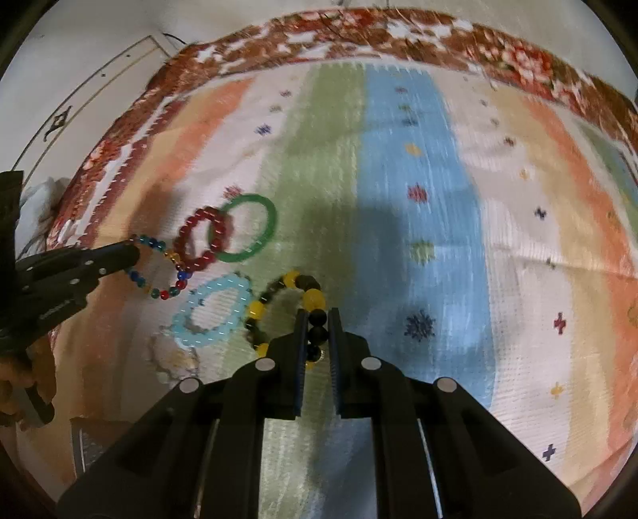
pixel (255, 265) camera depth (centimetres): 20.5
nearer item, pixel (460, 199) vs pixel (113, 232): pixel (460, 199)
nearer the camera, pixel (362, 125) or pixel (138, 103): pixel (362, 125)
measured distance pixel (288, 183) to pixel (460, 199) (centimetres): 17.1
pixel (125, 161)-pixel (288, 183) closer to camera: pixel (288, 183)
